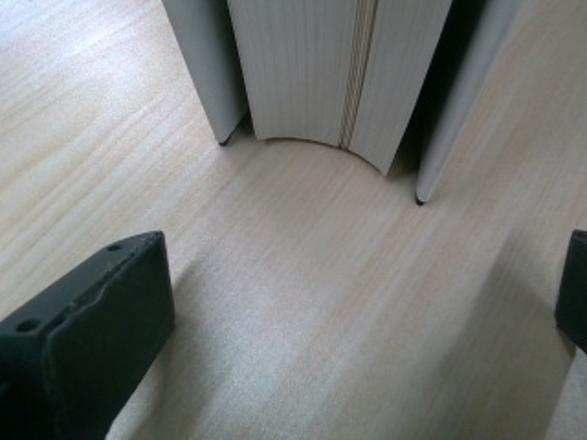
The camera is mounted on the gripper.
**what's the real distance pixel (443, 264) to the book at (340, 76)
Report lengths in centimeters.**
Roughly 5.5 cm

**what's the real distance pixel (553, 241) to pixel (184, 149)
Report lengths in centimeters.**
Roughly 10.9 cm

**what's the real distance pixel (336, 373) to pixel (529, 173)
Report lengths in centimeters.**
Roughly 7.9 cm

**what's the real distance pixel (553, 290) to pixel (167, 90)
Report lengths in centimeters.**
Roughly 13.0 cm

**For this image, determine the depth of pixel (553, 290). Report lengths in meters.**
Roughly 0.096 m

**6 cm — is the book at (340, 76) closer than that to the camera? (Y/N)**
N

